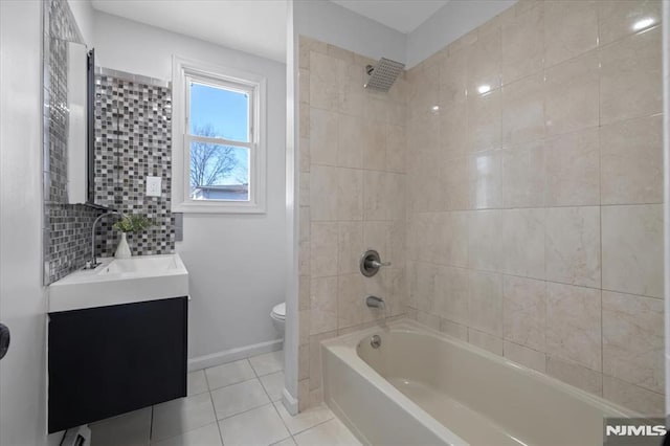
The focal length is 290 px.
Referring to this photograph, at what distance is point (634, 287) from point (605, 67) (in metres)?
0.88

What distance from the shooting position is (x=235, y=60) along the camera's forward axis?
8.18 feet

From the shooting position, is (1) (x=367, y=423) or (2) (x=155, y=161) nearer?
(1) (x=367, y=423)

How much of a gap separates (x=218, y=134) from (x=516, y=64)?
2.18 m

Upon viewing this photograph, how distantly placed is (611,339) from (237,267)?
2345 millimetres

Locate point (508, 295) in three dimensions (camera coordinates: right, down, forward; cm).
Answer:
(91, 38, 152)

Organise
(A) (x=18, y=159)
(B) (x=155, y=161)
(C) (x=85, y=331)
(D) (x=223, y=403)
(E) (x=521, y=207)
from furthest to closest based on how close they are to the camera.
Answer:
(B) (x=155, y=161) → (D) (x=223, y=403) → (E) (x=521, y=207) → (C) (x=85, y=331) → (A) (x=18, y=159)

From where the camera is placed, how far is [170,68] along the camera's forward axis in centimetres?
225

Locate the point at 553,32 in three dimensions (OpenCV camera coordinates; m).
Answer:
(1.01, -0.88, 1.34)

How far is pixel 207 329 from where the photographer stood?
2.34 m

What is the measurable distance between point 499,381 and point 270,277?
6.08ft

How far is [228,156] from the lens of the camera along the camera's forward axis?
2.54 metres

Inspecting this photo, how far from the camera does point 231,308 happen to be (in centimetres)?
244

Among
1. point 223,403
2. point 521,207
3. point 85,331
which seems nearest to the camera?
point 85,331

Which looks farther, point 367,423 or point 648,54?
point 367,423

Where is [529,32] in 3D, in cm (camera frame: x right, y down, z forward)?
(96, -94, 144)

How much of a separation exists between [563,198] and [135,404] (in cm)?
214

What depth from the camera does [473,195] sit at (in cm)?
169

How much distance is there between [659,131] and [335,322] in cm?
171

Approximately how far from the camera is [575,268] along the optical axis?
1.28m

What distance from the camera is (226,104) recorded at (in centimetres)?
255

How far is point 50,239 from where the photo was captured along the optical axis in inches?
49.2

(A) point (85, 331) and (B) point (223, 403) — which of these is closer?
(A) point (85, 331)
